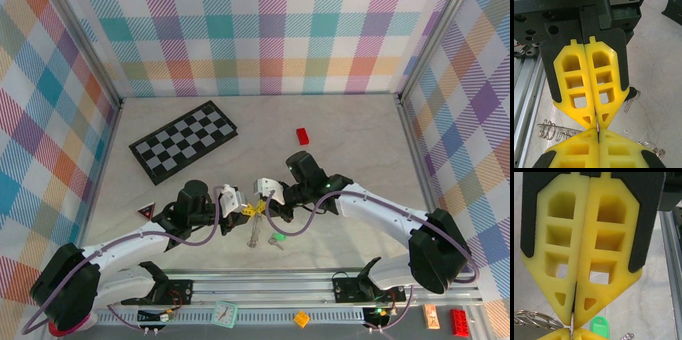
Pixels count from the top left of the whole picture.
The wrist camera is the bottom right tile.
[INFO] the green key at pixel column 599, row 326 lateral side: Right.
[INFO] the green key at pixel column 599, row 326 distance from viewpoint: 9.6 inches.
